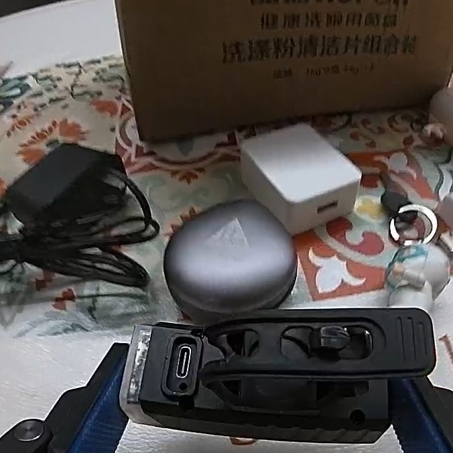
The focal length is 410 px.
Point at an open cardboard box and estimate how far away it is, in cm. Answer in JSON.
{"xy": [297, 16], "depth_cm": 20.0}
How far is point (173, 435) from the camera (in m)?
0.135
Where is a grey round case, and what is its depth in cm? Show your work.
Position in the image: (231, 255)
Endpoints: (165, 277), (293, 244)
Size in pixels = sqrt((293 - 165)^2 + (277 - 244)^2) = 132 px
Real size ≈ 5.2 cm
Depth = focal length * real size / size in pixels = 410 * 5.2 / 132 = 16.2 cm
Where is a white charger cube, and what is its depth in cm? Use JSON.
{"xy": [301, 178], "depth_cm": 19.3}
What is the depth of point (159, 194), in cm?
21.6
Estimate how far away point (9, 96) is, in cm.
30.1
